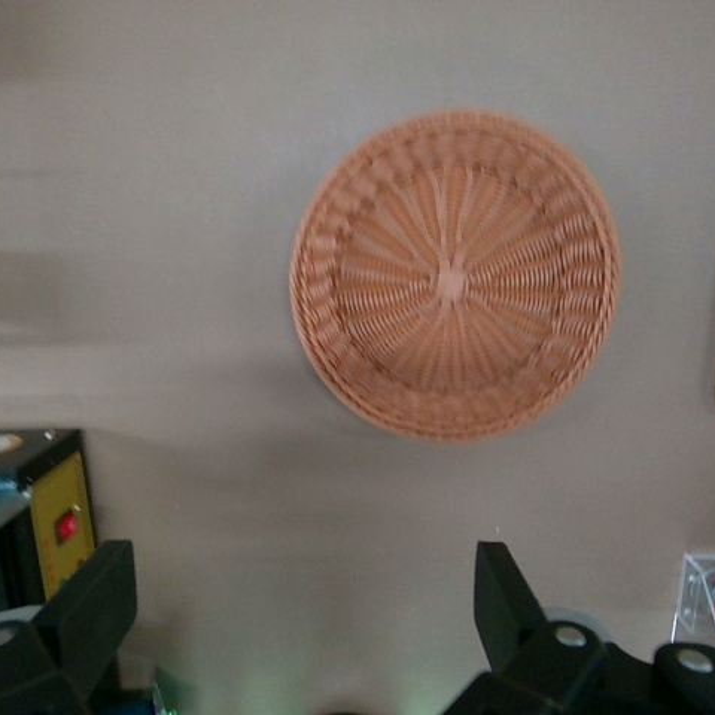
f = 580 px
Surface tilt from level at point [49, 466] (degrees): 89
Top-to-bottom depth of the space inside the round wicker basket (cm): 5.0
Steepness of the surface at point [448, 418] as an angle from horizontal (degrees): 56
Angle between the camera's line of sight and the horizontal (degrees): 79
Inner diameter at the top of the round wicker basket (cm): 27.4
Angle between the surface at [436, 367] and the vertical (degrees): 84
